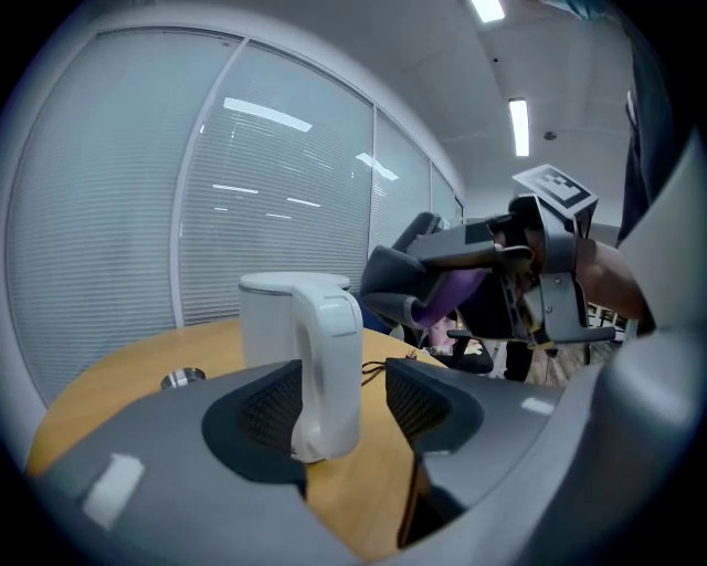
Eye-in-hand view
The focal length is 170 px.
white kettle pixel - (x=281, y=322)
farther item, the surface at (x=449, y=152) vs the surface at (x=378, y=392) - The surface at (x=449, y=152).
